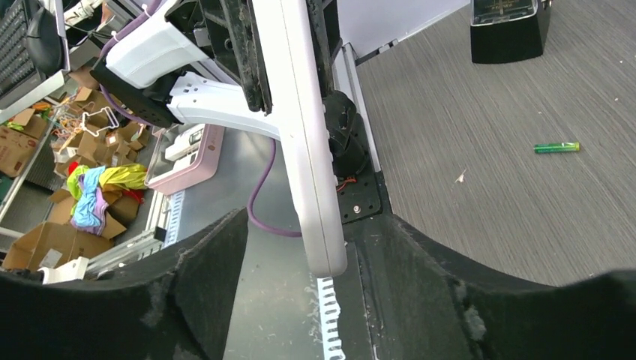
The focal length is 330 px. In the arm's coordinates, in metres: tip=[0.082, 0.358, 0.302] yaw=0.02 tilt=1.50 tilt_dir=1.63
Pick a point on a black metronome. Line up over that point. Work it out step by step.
Black metronome: pixel (511, 22)
Spot straight below the gripper: (449, 326)
Error right in the picture ≈ 0.171 m
Error up in the picture ≈ 0.342 m
Picture right, in the arm's axes = (cos(yaw), sin(yaw)) = (cos(0.02), sin(0.02)) = (1.000, 0.020)
Picture up, in the arm's axes = (-sin(yaw), cos(yaw)) = (-0.020, 1.000)
Move = error right × picture right + error up × picture up = 0.171 × (1.000, 0.020) + 0.342 × (-0.020, 1.000) = (0.164, 0.345) m
Target = tip + move = (0.082, 0.358) + (0.164, 0.345) = (0.246, 0.703) m
Distance to move = √(0.164² + 0.345²) = 0.382 m
Lined up before moving (within 0.02 m)? 0.382 ≥ 0.02, so no
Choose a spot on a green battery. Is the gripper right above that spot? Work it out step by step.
Green battery: pixel (559, 146)
Spot straight below the gripper: (449, 326)
Error right in the picture ≈ 0.166 m
Error up in the picture ≈ 0.175 m
Picture right, in the arm's axes = (cos(yaw), sin(yaw)) = (cos(0.02), sin(0.02)) = (1.000, 0.020)
Picture up, in the arm's axes = (-sin(yaw), cos(yaw)) = (-0.020, 1.000)
Move = error right × picture right + error up × picture up = 0.166 × (1.000, 0.020) + 0.175 × (-0.020, 1.000) = (0.163, 0.178) m
Target = tip + move = (0.082, 0.358) + (0.163, 0.178) = (0.245, 0.536) m
Distance to move = √(0.163² + 0.178²) = 0.241 m
Lined up (within 0.02 m)? 0.241 ≥ 0.02, so no
